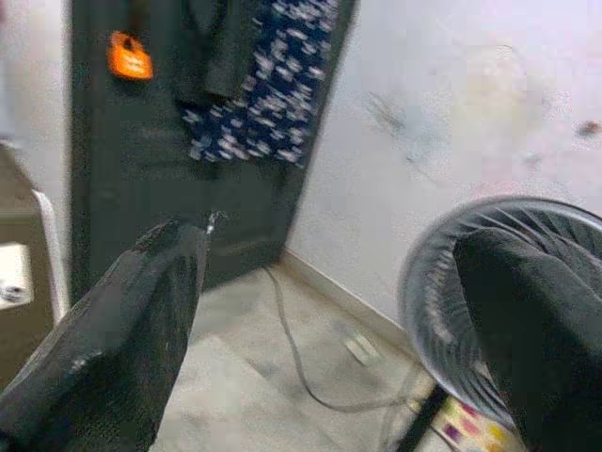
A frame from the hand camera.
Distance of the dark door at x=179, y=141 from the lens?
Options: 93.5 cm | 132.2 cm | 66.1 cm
93.5 cm
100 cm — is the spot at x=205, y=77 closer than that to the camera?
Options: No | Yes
Yes
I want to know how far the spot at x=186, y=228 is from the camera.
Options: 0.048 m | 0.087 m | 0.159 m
0.087 m
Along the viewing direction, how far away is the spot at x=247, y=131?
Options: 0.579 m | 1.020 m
1.020 m
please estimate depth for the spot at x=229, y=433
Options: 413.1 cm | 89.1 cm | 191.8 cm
89.1 cm
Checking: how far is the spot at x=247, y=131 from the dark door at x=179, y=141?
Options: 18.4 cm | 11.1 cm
18.4 cm
